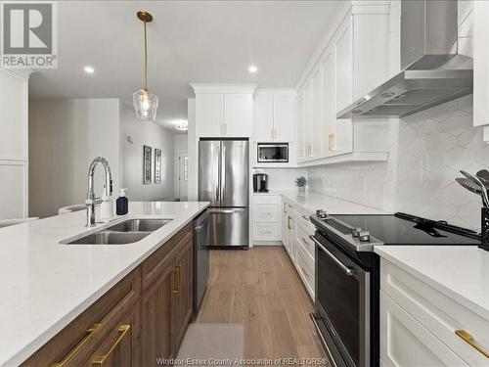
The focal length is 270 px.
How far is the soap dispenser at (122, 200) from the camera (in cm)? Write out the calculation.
Edge pixels: (122, 188), (122, 215)
Actual size ~ 20.2 cm
Size in the image = 215 - 188 = 27 px
Distance = focal length * actual size / size in the image = 270 * 20.2 / 27 = 202.0 cm
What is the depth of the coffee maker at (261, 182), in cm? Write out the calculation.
Edge pixels: (260, 173), (260, 192)
Actual size ~ 34.8 cm
Size in the image = 192 - 173 = 19 px
Distance = focal length * actual size / size in the image = 270 * 34.8 / 19 = 494.5 cm
